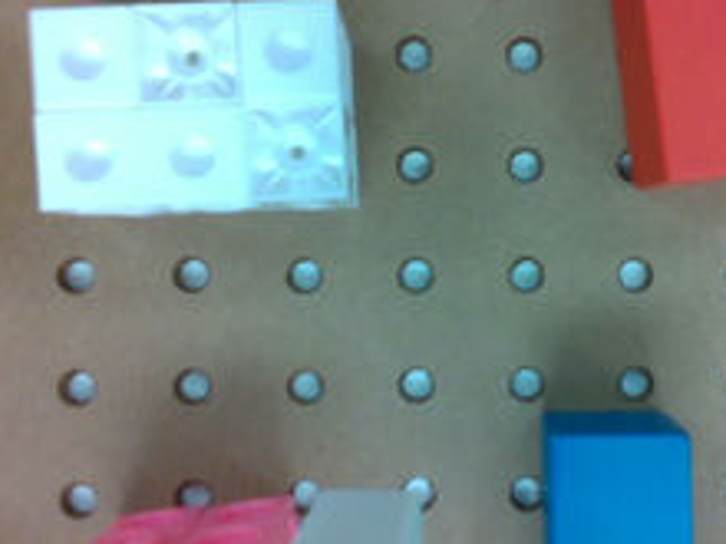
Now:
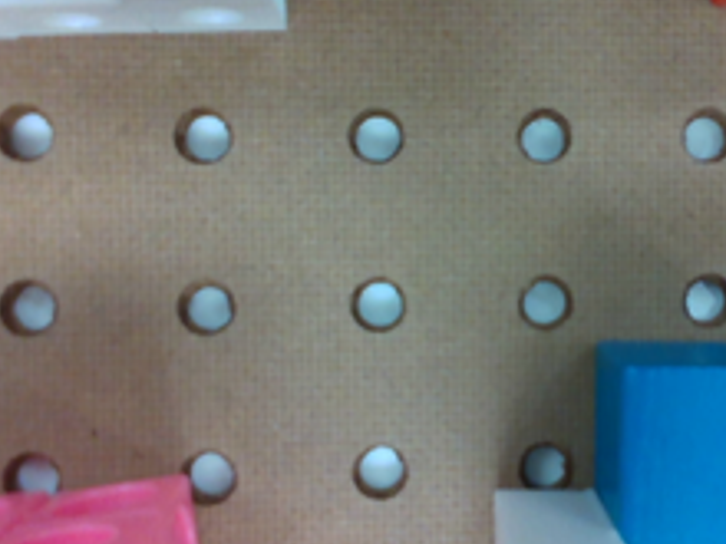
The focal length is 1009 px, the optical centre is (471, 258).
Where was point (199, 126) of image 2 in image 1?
[301, 268]
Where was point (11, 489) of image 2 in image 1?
[179, 503]
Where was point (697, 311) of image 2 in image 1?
[629, 390]
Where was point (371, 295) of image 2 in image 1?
[412, 378]
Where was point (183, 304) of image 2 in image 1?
[290, 384]
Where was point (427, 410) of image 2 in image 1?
[448, 455]
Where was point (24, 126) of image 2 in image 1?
[190, 268]
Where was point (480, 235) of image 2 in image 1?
[483, 340]
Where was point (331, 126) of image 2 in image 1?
[386, 269]
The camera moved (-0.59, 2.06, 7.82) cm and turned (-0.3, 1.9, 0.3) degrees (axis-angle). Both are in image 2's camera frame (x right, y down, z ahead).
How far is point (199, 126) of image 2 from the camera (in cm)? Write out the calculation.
Match in image 1: (301, 268)
Lens distortion: small
With the camera's turn undone = (301, 268) rotated by (0.3, -1.9, -0.3) degrees = (266, 264)
Disparity in y = 264 − 126 = 138 px
Pixels from centre = 264 − 258 = 6 px
Depth = (focal length × move down − pixels from centre × move ahead) ÷ disparity = (1009 × 2.06 − 6 × 7.82) ÷ 138 = (2078.54 − 46.92) ÷ 138 = 2031.62 ÷ 138 = 14.7 cm
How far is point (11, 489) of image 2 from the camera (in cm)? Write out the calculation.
Match in image 1: (179, 503)
Lens distortion: small
With the camera's turn undone = (179, 503) rotated by (0.3, -1.9, -0.3) degrees = (144, 502)
Disparity in x = 144 − 11 = 133 px
Pixels from centre = 144 − 471 = -327 px
Depth = (focal length × move right − pixels from centre × move ahead) ÷ disparity = (1009 × (-0.59) − (-327) × 7.82) ÷ 133 = (-595.31 − (-2557.14)) ÷ 133 = 1961.83 ÷ 133 = 14.8 cm
